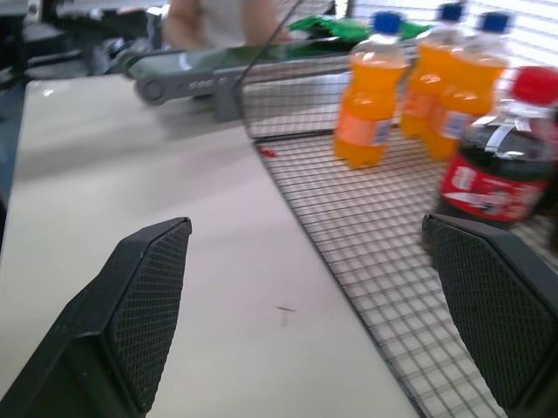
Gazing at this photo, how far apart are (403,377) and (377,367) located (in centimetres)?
1.6

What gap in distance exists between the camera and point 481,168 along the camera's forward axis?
0.227m

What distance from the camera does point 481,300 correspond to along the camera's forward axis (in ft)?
0.245

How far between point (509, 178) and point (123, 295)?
0.797 ft

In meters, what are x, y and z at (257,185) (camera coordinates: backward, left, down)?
(-0.364, 0.019, -0.024)

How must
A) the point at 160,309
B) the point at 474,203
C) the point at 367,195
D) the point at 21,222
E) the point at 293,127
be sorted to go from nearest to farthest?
the point at 160,309, the point at 474,203, the point at 21,222, the point at 367,195, the point at 293,127

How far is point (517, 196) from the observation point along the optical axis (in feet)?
0.749

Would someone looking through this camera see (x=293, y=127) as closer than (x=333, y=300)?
No

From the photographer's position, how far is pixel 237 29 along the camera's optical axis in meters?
0.820

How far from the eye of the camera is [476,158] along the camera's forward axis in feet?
0.747

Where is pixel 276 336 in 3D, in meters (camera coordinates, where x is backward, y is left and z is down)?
(-0.229, -0.001, 0.086)

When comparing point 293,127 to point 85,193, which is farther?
point 293,127

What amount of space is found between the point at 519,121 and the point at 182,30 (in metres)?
0.751

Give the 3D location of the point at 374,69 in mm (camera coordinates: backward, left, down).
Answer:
(-333, -96, -135)

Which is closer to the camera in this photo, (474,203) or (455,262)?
(455,262)

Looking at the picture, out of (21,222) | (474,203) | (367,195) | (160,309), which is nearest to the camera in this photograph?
(160,309)

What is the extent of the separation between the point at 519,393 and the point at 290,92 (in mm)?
501

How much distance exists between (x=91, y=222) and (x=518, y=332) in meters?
0.316

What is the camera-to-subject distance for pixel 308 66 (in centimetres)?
50.1

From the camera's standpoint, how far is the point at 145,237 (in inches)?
3.07

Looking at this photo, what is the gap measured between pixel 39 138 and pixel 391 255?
0.422m

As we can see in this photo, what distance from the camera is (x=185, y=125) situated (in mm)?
457

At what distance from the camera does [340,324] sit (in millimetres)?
241
